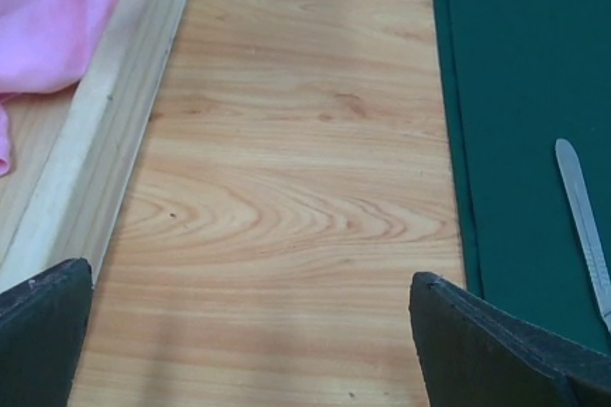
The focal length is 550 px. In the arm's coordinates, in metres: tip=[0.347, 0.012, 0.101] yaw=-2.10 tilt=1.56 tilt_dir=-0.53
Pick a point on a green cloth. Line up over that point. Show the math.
Green cloth: at (568, 41)
Where the gripper would land: (248, 400)
Error right in the picture ≈ 0.199 m
Error up in the picture ≈ 0.232 m
Picture right, in the arm's axes = (cos(yaw), sin(yaw)) = (cos(-2.10), sin(-2.10)) = (-0.505, -0.863)
Picture up, in the arm's axes = (-sin(yaw), cos(yaw)) = (0.863, -0.505)
Move = error right · picture right + error up · picture up = 0.199 · (-0.505, -0.863) + 0.232 · (0.863, -0.505) = (0.100, -0.289) m
New position = tip + move = (0.347, 0.012) + (0.100, -0.289) = (0.447, -0.277) m
Length of the move = √(0.100² + (-0.289)²) = 0.306 m
Lined up already (within 0.02 m)? 0.306 ≥ 0.02, so no
